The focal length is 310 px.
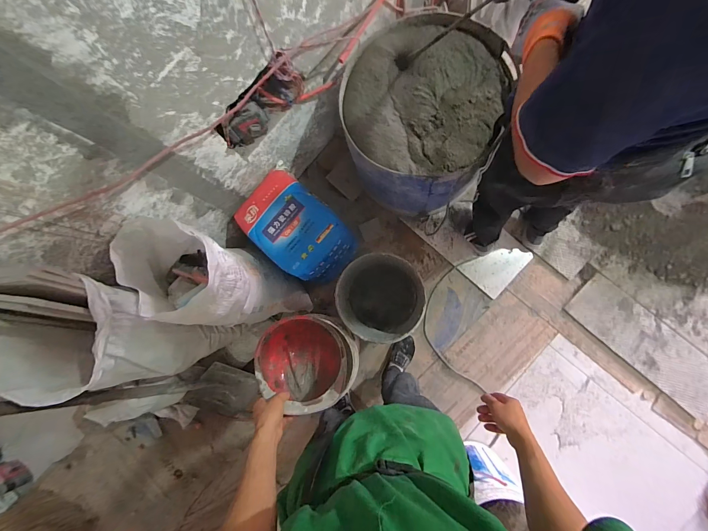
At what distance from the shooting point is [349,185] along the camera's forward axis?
1.414 meters

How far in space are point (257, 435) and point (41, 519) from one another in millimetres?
1540

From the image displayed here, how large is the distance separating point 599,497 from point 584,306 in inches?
26.58

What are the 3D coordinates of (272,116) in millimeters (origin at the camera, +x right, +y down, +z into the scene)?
(-274, -502, 1031)

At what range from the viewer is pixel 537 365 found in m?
1.237

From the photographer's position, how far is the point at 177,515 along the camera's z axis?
50.73 inches

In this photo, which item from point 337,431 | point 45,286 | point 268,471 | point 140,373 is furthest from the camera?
point 140,373

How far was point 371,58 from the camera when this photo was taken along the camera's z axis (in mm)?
1006

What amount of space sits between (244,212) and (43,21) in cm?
72.7

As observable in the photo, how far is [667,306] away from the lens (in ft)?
3.891

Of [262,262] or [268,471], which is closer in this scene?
[268,471]

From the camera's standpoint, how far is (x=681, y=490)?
1.062m

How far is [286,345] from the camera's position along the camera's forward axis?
0.832m

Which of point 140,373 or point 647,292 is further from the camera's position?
point 647,292

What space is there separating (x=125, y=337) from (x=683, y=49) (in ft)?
3.357

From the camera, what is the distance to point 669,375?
3.753ft

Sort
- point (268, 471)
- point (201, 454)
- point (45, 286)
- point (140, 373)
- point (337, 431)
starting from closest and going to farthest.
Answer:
point (268, 471), point (337, 431), point (45, 286), point (140, 373), point (201, 454)

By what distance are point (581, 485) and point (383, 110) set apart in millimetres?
1503

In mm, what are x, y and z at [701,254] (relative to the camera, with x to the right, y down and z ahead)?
(1309, -41, 1156)

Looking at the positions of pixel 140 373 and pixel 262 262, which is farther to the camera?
pixel 262 262

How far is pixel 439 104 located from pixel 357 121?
0.276m

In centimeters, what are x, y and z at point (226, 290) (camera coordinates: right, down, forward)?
(-37.1, 7.3, 89.7)

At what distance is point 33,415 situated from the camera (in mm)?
1317
